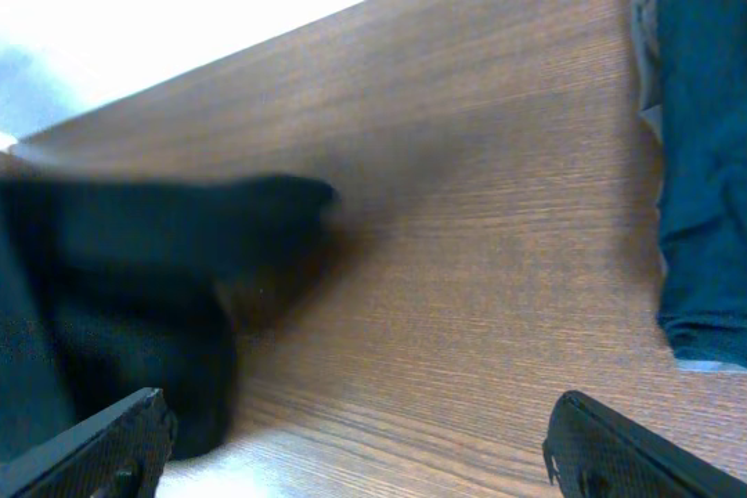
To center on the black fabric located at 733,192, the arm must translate right.
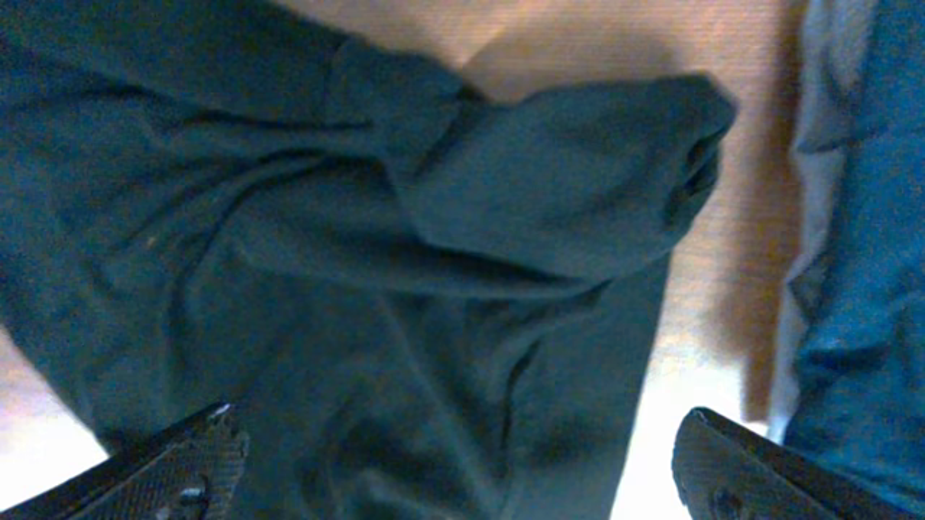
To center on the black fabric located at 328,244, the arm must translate left.
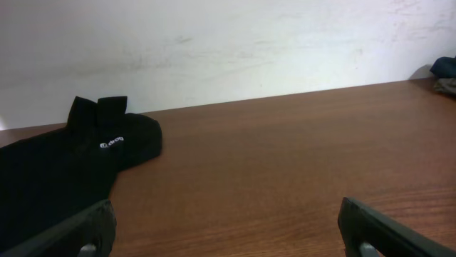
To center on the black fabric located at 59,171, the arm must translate left.
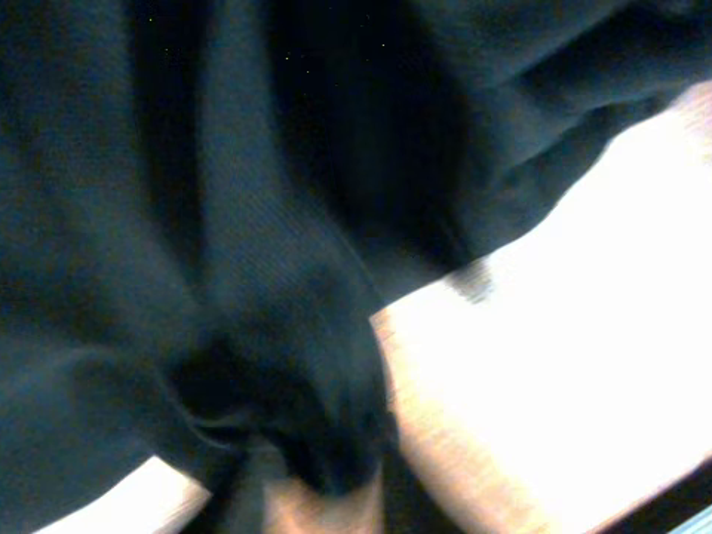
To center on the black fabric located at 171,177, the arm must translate left.
